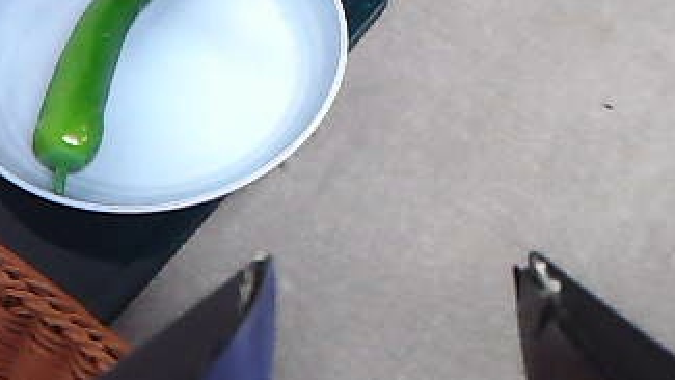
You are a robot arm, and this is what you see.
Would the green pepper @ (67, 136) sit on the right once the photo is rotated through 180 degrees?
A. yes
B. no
A.
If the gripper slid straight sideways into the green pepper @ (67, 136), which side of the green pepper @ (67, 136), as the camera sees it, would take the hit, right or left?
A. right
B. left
A.
